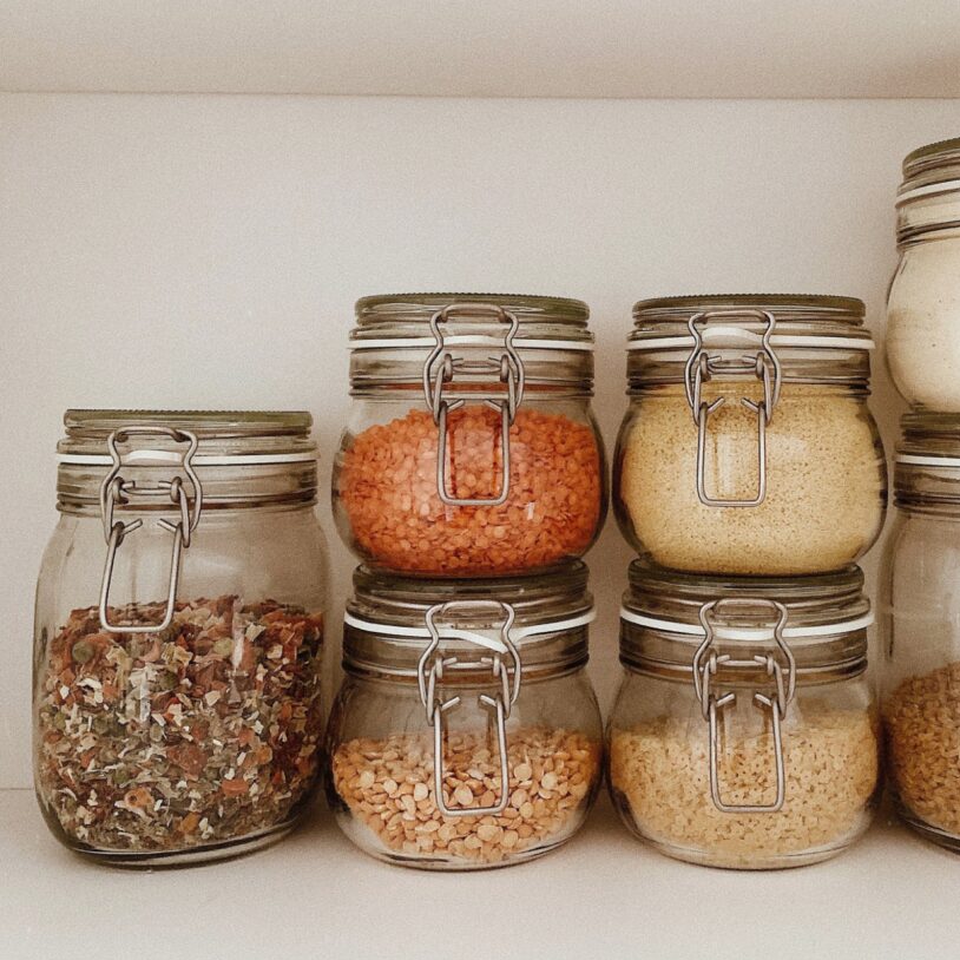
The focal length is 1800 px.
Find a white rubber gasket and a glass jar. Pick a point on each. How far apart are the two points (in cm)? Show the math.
White rubber gasket: at (747, 631), depth ≈ 67.4 cm
Glass jar: at (179, 636), depth ≈ 66.9 cm
Difference in the image plane ≈ 21.2 cm
Depth difference = 67.4 - 66.9 = 0.5 cm
Distance = sqrt(difference in the image plane^2 + depth difference^2) = sqrt(21.2^2 + 0.5^2) = 21.2 cm
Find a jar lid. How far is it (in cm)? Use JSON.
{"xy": [460, 615], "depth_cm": 67.7}
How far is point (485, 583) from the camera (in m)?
0.686
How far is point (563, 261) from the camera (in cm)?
78.6
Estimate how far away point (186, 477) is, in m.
0.678
